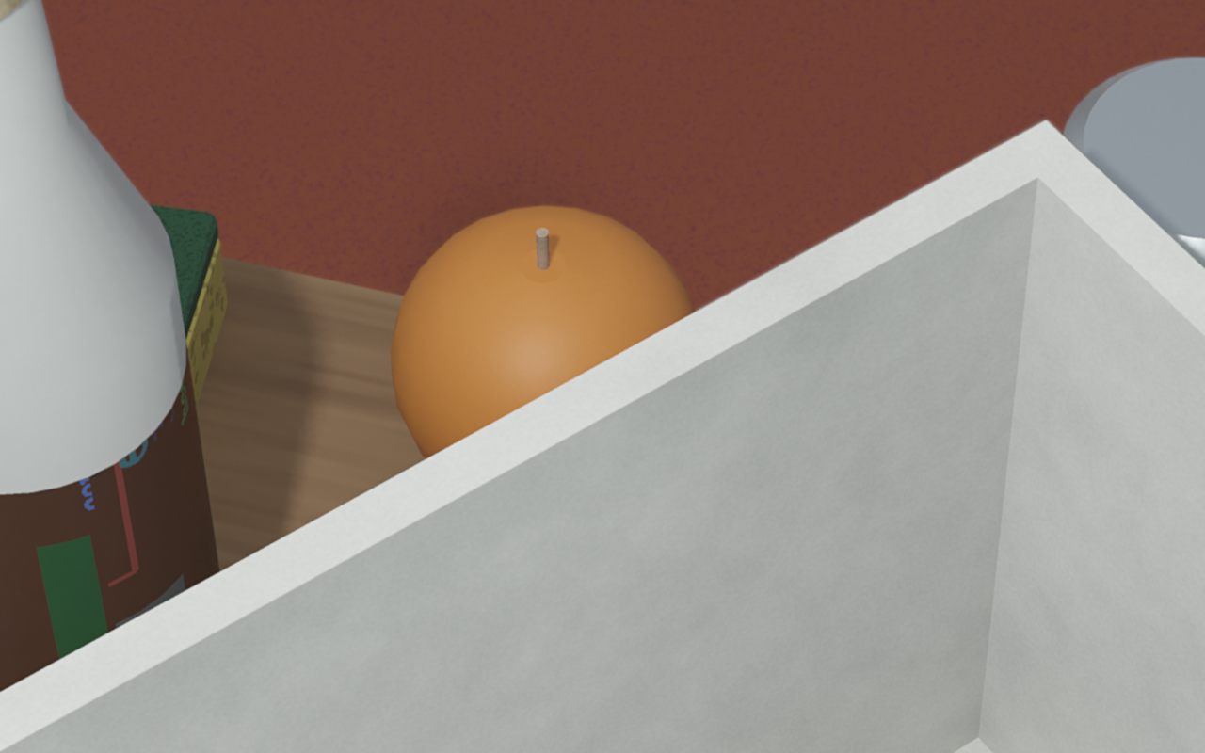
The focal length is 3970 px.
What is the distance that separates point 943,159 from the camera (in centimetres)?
187.9

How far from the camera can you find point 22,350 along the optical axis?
2.219 ft

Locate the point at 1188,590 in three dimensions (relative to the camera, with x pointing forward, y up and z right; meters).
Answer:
(0.693, -0.037, 0.102)

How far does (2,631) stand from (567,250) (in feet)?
0.483

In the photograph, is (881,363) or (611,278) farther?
(611,278)

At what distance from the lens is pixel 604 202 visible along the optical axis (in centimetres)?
186.4

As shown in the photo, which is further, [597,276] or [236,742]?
[597,276]

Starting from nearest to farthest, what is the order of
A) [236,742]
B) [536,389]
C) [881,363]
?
1. [236,742]
2. [881,363]
3. [536,389]

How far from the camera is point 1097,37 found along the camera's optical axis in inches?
75.93

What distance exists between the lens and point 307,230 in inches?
73.05

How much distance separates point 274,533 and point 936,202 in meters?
0.221

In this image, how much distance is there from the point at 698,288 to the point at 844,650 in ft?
3.587

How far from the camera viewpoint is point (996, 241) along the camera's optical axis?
26.60 inches

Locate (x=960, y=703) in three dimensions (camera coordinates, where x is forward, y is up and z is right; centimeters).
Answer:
(78.4, -6.5, 7.1)

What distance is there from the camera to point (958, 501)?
0.728m

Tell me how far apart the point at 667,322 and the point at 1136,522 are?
14.2cm

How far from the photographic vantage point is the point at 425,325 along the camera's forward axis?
808 mm

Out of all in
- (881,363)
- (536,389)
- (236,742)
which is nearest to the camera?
(236,742)

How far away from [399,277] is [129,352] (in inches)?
45.22

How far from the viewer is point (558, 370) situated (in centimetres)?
79.6

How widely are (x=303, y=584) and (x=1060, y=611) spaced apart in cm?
18.0

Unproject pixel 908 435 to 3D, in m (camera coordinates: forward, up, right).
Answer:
(0.701, -0.010, 0.054)
